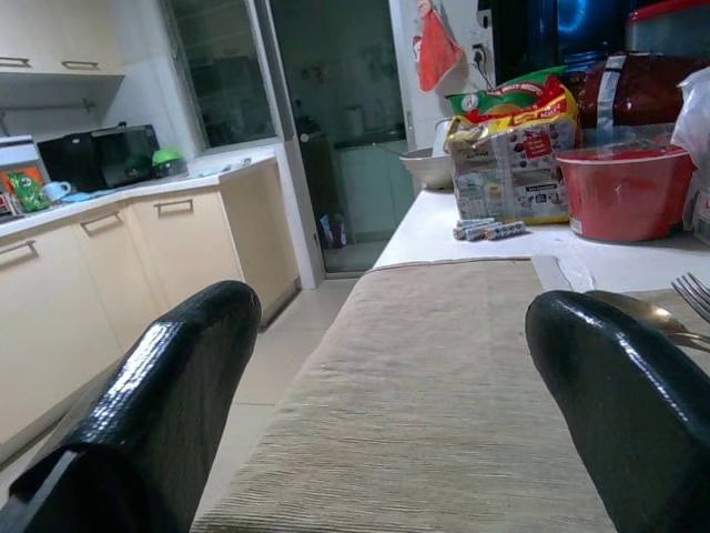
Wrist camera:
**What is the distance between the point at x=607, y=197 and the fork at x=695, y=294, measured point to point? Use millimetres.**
137mm

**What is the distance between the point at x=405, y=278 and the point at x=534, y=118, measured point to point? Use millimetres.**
247mm

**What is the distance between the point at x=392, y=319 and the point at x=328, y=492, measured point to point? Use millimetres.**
172mm

